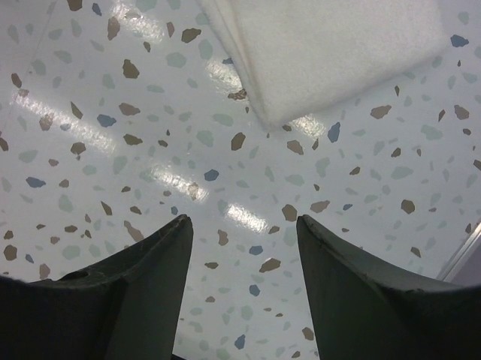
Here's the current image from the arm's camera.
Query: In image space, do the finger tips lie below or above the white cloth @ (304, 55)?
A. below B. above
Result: A. below
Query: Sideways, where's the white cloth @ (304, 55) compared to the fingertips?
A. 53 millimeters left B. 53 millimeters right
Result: B. 53 millimeters right
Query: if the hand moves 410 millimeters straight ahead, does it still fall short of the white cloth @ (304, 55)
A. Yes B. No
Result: B. No
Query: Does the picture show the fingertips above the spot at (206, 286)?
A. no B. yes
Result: B. yes
